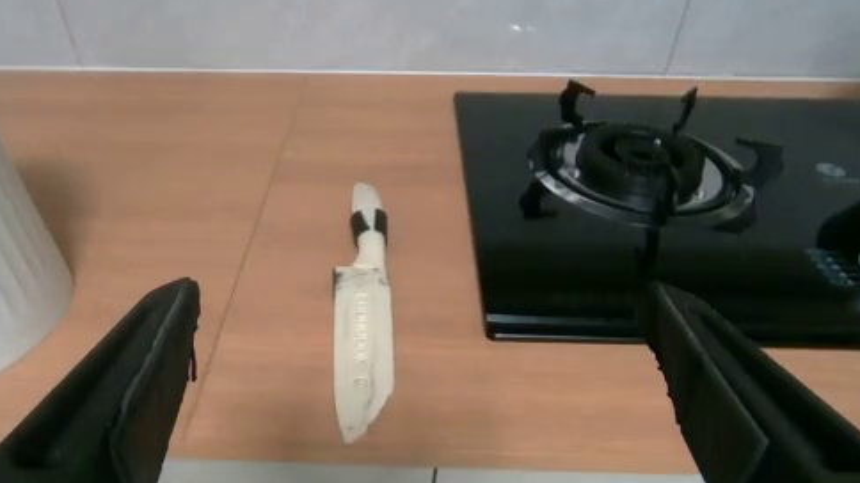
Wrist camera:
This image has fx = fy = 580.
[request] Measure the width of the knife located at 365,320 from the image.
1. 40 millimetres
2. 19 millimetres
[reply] 1
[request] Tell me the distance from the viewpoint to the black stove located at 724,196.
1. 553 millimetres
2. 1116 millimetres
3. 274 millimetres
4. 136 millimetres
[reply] 1
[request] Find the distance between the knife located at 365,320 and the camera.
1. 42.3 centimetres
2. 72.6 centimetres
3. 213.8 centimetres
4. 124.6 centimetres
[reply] 1
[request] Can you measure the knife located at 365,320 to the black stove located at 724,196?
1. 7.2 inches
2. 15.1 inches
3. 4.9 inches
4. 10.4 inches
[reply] 2
